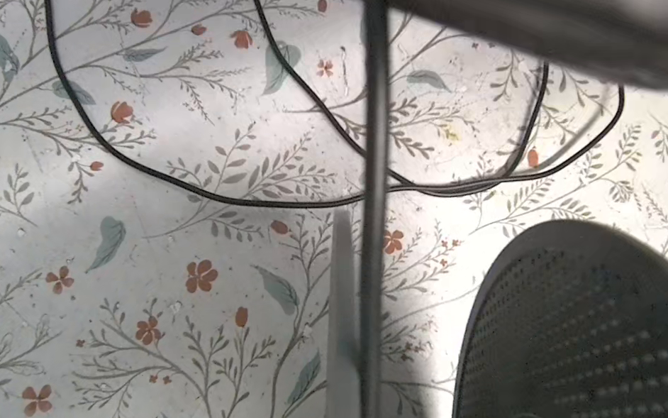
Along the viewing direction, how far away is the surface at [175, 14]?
Somewhere near 28.4 centimetres.

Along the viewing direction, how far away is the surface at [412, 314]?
Somewhere near 25.8 centimetres.

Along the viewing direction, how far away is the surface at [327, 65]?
Somewhere near 28.9 centimetres.

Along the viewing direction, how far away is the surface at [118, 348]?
Somewhere near 23.4 centimetres.

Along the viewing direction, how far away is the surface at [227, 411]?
Somewhere near 23.3 centimetres.

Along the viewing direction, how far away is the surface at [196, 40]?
Somewhere near 28.2 centimetres.

